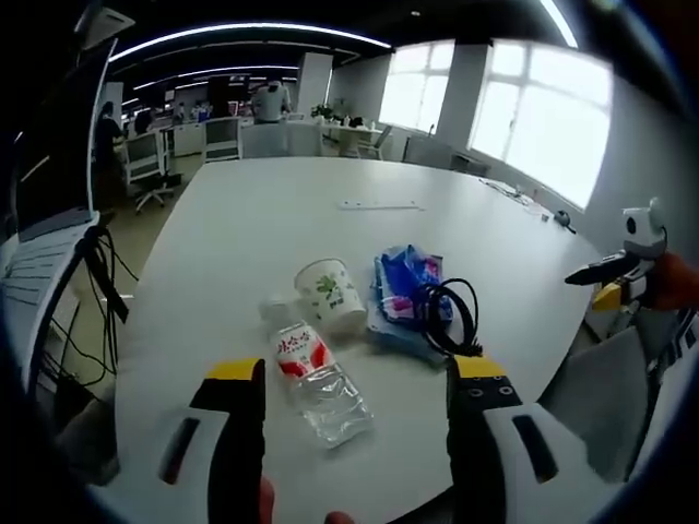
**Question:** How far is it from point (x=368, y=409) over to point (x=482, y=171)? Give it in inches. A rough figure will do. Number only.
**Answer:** 114

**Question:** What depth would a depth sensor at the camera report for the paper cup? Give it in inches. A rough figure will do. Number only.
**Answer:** 10

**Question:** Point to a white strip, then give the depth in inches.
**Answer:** (x=377, y=204), 25 inches

